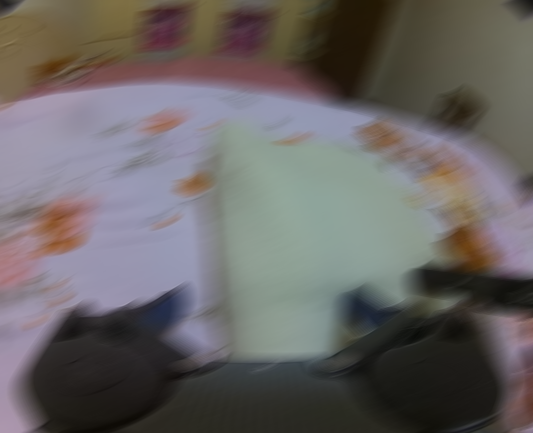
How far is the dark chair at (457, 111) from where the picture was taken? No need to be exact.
1560 mm, roughly.

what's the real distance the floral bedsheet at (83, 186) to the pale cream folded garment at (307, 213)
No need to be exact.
About 197 mm, straight-line.

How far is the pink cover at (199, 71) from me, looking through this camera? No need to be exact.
1164 mm or so.

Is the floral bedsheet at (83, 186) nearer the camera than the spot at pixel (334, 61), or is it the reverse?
The floral bedsheet at (83, 186) is closest.

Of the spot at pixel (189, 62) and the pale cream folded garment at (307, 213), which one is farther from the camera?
It's the spot at pixel (189, 62).

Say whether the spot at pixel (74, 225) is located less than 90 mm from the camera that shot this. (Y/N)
N.

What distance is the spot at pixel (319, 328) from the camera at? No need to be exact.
Approximately 118 mm.

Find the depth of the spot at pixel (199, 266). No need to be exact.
Maybe 157 mm.

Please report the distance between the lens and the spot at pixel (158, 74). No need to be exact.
Around 1170 mm.

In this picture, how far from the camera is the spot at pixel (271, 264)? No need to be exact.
It's roughly 130 mm from the lens.

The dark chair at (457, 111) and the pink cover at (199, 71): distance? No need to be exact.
The distance is about 2139 mm.

